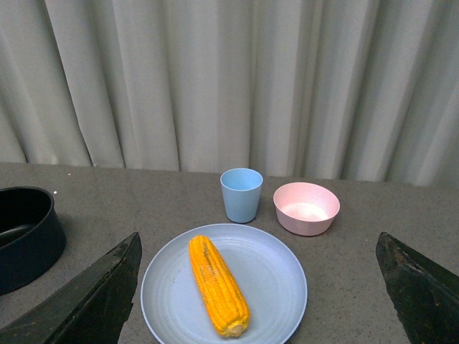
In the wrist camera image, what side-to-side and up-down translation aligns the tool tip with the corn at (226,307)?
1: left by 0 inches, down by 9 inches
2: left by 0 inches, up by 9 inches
1
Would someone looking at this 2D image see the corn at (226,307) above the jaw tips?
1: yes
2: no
2
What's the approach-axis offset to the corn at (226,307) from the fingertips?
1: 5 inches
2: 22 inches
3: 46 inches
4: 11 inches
1
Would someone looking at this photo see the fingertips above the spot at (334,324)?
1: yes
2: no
1
